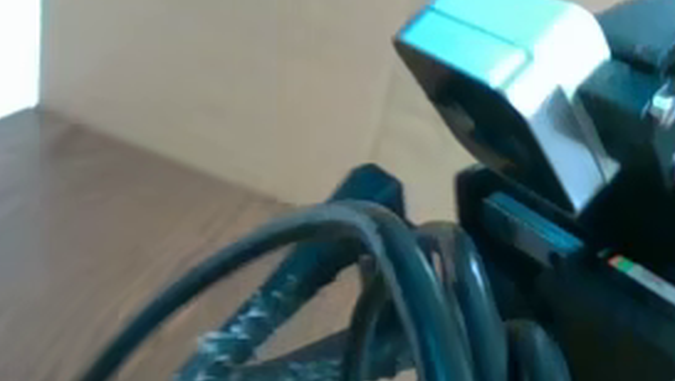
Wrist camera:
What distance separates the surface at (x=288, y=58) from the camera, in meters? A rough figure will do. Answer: 0.93 m
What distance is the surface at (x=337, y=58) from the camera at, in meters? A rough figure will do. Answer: 0.91 m
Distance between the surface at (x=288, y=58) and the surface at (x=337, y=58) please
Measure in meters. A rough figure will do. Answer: 0.06 m
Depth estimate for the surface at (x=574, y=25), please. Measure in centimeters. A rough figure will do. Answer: 14 cm
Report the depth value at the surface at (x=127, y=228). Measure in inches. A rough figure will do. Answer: 35 in
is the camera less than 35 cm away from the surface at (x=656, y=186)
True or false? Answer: true
